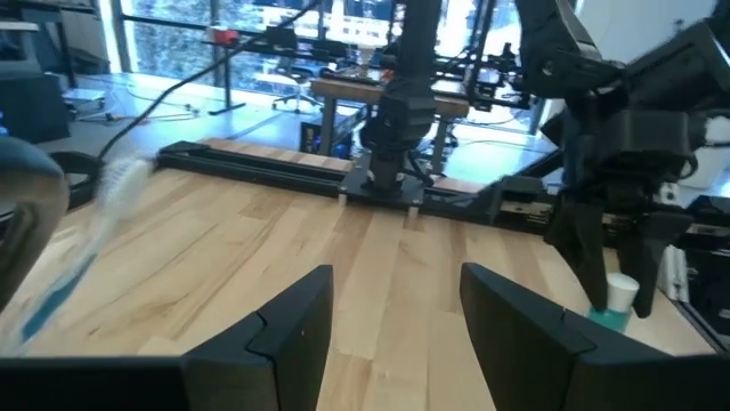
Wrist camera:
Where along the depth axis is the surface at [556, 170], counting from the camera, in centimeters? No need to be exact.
49
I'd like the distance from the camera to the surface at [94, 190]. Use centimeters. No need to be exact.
48
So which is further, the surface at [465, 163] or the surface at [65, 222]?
surface at [465, 163]
